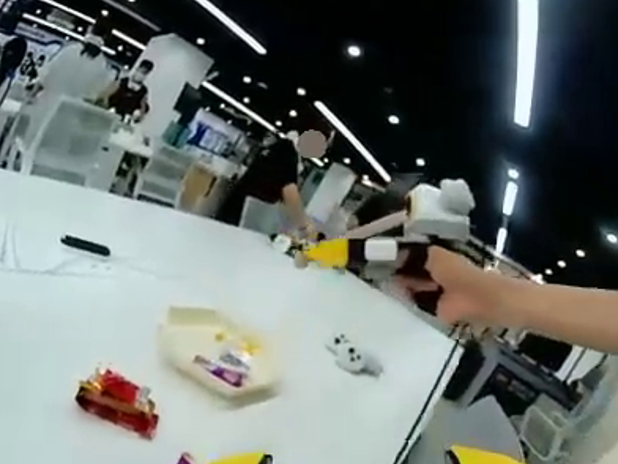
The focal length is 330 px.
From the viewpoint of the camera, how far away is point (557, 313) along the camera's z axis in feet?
0.920

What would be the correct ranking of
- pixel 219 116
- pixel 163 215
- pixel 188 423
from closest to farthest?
pixel 188 423, pixel 163 215, pixel 219 116

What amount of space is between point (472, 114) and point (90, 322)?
4087mm

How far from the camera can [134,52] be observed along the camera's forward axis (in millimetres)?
4807

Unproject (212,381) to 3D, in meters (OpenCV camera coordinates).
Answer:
(-0.134, 0.190, 0.398)

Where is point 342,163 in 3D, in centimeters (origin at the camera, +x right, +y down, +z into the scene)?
(53.1, -113.8, 542.3)

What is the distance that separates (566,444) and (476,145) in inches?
145.19

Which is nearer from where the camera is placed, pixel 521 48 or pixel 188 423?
pixel 188 423

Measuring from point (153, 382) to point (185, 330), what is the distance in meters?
0.155

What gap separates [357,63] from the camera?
12.780ft

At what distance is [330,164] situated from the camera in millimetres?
5455

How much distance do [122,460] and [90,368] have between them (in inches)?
5.31

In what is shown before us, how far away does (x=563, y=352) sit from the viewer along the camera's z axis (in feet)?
8.835

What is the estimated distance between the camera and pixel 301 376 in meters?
0.567

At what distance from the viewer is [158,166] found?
295.1 cm

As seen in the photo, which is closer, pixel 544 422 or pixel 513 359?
pixel 544 422

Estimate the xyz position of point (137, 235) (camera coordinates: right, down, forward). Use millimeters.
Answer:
(-460, -8, 817)

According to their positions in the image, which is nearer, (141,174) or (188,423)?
(188,423)

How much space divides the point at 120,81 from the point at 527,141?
474.0 centimetres

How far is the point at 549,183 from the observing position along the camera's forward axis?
3473 millimetres

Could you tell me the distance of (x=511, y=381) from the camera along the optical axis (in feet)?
7.861

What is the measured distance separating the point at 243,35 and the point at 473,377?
476.2 centimetres

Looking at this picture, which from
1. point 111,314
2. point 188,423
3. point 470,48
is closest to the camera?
point 188,423
